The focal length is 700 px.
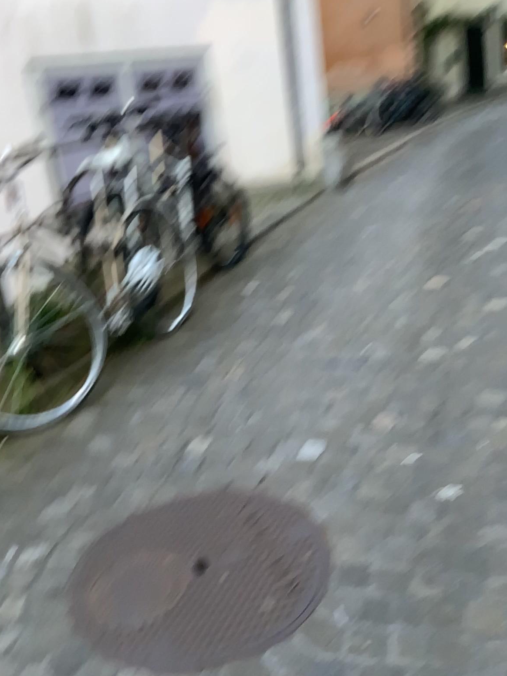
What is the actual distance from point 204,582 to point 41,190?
175cm

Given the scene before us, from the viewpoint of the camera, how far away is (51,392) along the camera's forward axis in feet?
10.5

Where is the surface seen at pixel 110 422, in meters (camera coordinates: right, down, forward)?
(-0.60, 0.35, 2.96)

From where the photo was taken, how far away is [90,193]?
147 inches

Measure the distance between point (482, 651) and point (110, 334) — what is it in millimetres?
2385

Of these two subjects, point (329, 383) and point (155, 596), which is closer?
point (155, 596)

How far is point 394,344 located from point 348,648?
187cm

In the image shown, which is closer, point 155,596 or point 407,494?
point 155,596

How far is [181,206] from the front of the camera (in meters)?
4.15

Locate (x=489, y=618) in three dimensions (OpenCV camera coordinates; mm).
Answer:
(561, 668, 1656)

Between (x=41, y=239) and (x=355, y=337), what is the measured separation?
155 cm

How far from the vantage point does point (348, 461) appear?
2.41m

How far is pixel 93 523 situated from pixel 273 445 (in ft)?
2.29

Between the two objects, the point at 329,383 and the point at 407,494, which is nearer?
the point at 407,494

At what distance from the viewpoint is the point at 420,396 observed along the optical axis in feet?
9.15

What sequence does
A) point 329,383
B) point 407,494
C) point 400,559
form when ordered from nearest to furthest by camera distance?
1. point 400,559
2. point 407,494
3. point 329,383

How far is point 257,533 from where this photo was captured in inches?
83.3

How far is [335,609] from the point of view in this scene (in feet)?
5.81

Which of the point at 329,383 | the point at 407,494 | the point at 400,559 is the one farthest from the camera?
the point at 329,383

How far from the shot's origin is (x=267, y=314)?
3949 millimetres

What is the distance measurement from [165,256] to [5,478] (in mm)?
1556

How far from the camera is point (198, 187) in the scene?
4.66 metres

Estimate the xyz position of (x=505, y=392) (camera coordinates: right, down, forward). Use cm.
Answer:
(99, 22, 272)
